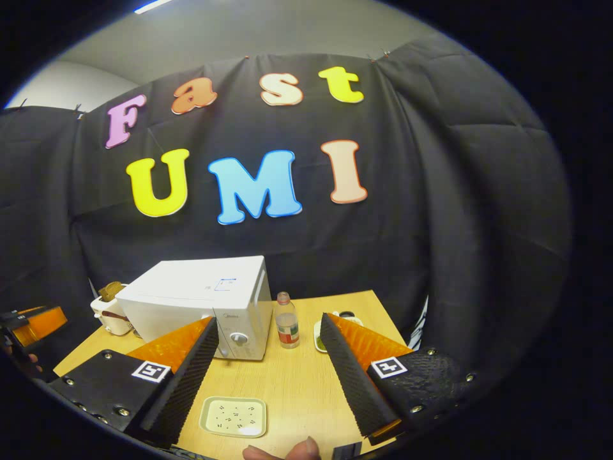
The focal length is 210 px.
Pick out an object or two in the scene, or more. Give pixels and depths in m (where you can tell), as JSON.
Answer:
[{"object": "table", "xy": [297, 383], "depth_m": 0.374}, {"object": "bottle", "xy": [287, 329], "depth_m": 0.476}, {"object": "microwave oven", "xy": [202, 300], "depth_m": 0.382}, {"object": "pale plate", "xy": [234, 416]}, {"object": "toaster", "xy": [111, 314], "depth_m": 0.392}]

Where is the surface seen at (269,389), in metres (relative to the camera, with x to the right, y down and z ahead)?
(-0.063, 0.442, 0.352)

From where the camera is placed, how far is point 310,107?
0.723 meters

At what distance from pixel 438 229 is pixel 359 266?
37.5 cm

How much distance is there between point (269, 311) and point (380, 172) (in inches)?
28.46

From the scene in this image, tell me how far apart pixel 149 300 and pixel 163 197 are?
0.521 metres

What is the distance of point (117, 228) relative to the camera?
2.116 feet

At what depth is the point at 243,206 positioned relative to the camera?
0.736 m

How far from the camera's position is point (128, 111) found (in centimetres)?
56.2

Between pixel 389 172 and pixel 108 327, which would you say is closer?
pixel 108 327

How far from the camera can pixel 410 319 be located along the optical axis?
0.891 meters

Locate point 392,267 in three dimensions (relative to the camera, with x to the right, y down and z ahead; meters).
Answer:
(0.384, 0.179, 0.836)

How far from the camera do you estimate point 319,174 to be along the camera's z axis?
2.478ft

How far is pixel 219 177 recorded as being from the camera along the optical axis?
0.705 metres

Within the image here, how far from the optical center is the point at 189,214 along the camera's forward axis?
0.706 m

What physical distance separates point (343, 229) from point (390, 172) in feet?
1.124

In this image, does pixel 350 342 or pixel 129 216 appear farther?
pixel 129 216

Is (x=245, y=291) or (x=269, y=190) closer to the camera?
(x=245, y=291)
